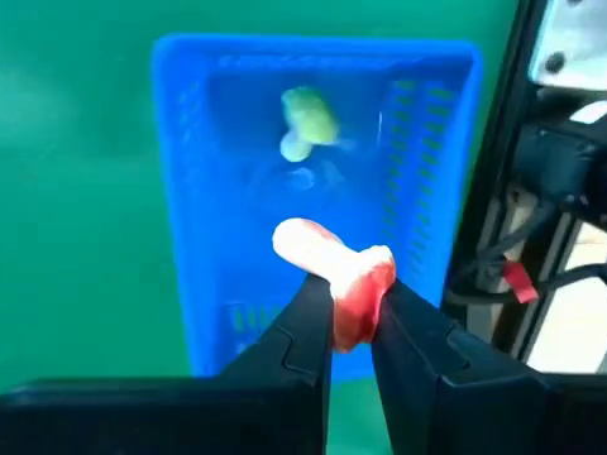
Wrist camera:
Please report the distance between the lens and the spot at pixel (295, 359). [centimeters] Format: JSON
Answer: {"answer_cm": 6.3}
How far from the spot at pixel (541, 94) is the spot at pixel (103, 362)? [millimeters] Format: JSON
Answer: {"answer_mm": 278}
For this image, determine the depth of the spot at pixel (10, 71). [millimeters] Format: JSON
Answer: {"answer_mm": 172}
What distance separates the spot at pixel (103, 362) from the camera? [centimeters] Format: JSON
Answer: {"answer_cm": 24.2}
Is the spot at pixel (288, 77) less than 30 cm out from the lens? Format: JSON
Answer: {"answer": true}
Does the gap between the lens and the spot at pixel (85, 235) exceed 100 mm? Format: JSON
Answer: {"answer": true}
